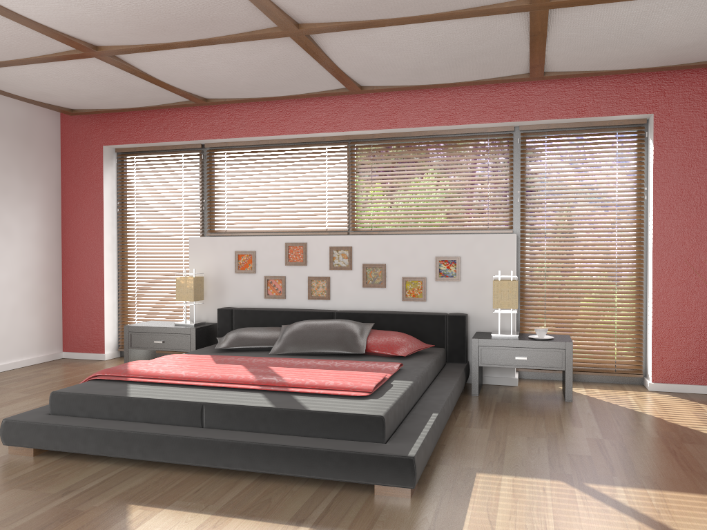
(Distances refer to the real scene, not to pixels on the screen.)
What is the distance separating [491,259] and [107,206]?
376cm

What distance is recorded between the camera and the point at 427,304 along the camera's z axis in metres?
5.02

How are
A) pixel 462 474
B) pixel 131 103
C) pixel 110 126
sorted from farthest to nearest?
pixel 110 126 > pixel 131 103 > pixel 462 474

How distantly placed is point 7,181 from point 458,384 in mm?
4337

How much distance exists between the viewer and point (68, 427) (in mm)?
3070

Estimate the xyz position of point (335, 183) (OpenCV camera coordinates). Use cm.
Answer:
(-16, -73, 550)

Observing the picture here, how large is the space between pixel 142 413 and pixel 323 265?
241 centimetres

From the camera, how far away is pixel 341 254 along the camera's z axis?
5217 millimetres

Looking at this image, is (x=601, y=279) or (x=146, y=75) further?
(x=601, y=279)

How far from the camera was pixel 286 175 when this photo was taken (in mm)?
5706

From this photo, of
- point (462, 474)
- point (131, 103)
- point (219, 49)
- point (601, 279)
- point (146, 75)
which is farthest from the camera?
point (131, 103)

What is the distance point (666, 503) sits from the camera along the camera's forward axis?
8.40ft

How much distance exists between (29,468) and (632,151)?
15.1 ft

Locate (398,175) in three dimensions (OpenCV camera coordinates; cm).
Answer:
(40, -78, 537)

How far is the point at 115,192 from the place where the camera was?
20.2 feet

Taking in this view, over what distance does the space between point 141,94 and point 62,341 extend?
2722 mm

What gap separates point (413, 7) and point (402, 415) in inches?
84.3

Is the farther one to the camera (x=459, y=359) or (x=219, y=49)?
(x=459, y=359)

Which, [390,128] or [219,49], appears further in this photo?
[390,128]

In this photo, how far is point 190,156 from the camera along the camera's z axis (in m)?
5.90

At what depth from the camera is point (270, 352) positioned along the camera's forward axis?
176 inches

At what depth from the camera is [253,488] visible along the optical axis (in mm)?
2724

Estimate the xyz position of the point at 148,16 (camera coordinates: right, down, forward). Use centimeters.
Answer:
(-110, -133, 328)
